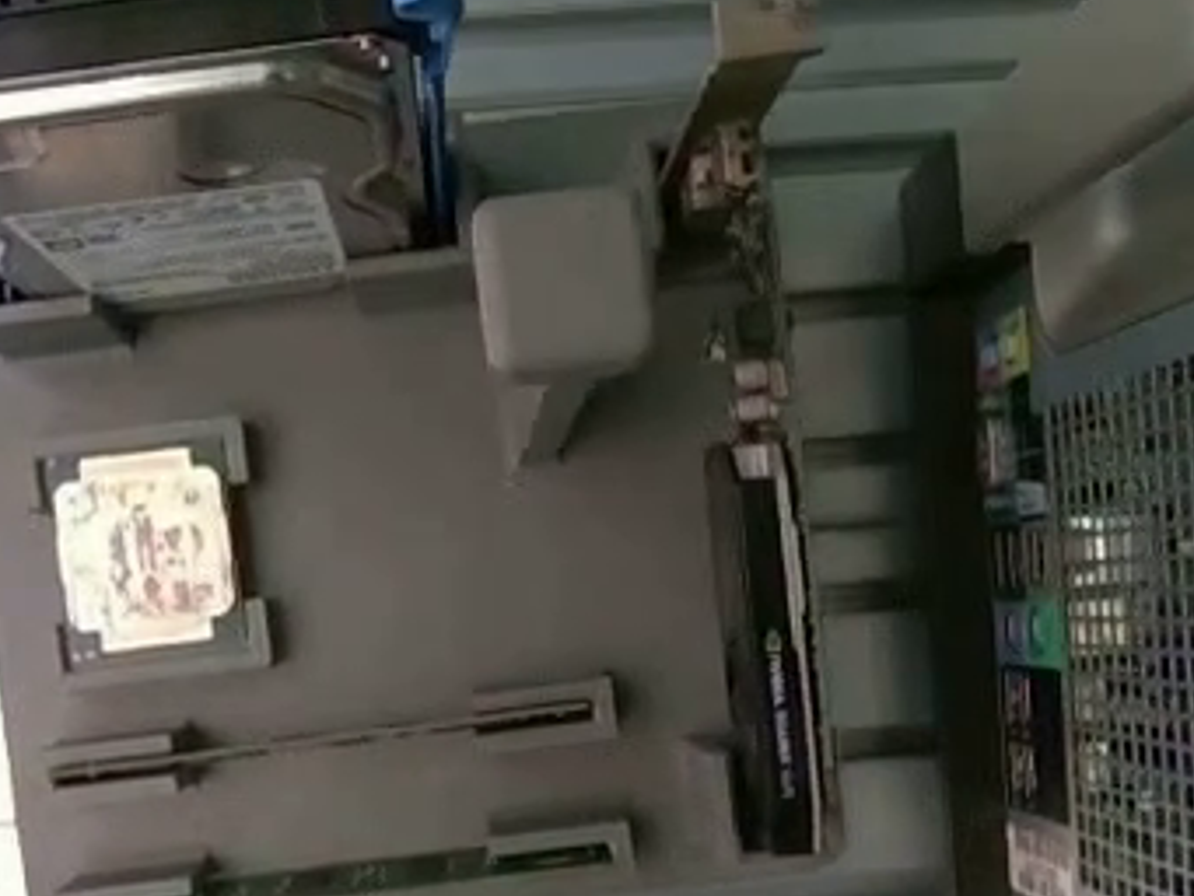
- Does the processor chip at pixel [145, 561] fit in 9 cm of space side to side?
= yes
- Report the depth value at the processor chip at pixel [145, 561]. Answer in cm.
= 34.9
